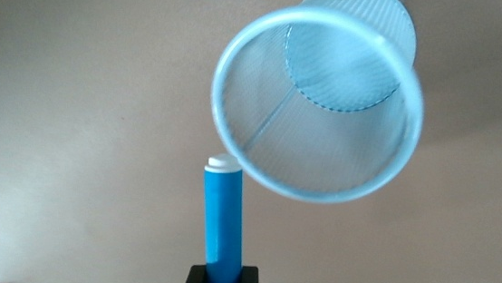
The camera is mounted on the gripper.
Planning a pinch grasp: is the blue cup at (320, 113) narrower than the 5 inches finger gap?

yes

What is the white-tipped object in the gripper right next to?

a light blue mesh cup

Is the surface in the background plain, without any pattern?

Yes, it is plain.

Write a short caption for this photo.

A gripper holds a blue marker-like object beside a light blue mesh cup.

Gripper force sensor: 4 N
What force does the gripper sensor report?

4 N

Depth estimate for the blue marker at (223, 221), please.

5.2 inches

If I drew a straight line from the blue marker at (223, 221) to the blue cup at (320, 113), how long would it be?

5.0 inches

